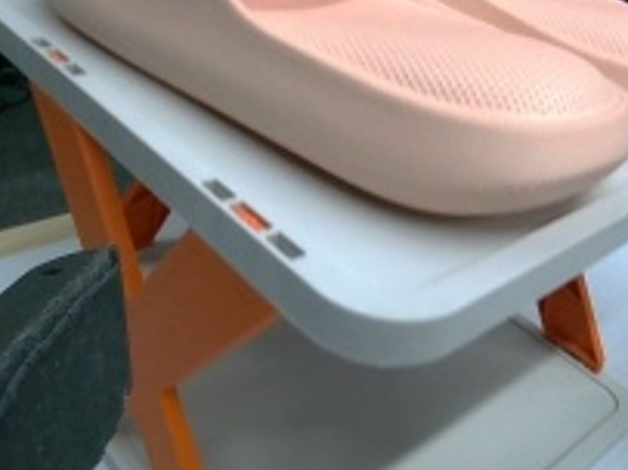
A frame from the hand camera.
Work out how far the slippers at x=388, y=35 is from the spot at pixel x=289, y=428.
193 mm
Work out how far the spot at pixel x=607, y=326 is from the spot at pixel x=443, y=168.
310 mm
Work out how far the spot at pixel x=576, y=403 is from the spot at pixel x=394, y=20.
237 mm
